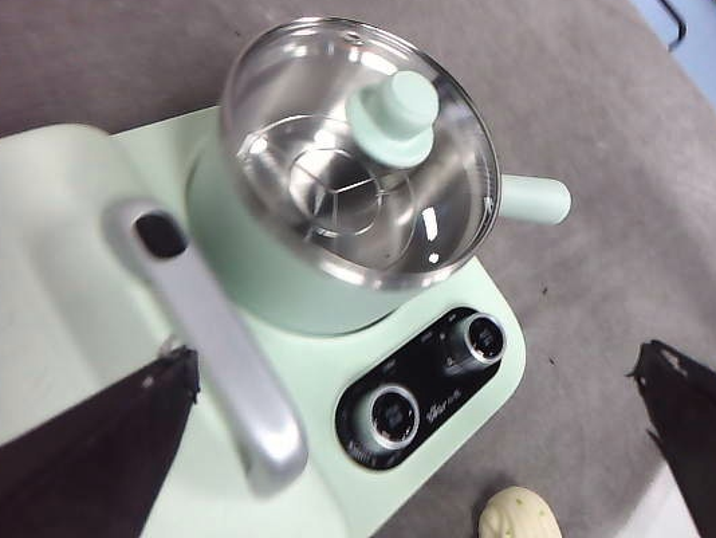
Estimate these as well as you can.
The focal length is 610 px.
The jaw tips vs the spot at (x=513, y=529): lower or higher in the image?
higher
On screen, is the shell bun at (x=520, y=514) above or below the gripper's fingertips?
below
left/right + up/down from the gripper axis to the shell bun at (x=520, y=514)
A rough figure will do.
right by 7 centimetres and down by 26 centimetres
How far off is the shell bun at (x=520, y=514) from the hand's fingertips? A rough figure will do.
34 centimetres
